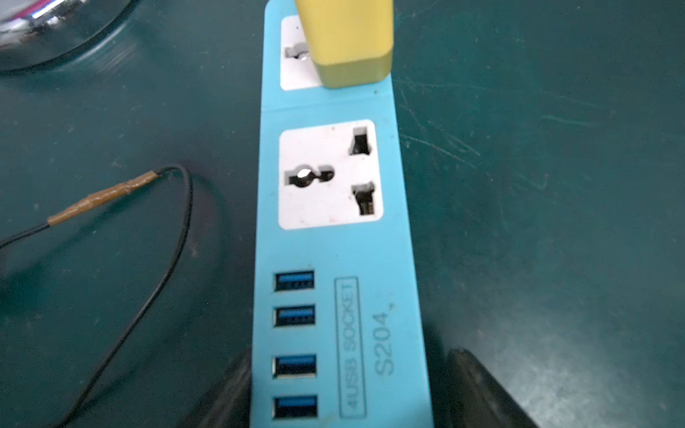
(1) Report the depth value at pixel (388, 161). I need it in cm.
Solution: Roughly 8.8 cm
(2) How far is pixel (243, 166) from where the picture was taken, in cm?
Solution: Roughly 13.2 cm
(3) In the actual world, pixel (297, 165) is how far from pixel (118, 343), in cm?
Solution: Roughly 9.9 cm
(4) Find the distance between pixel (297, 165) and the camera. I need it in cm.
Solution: Roughly 9.2 cm
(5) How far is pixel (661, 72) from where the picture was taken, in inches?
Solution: Roughly 4.4 in
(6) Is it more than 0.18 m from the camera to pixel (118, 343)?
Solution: No
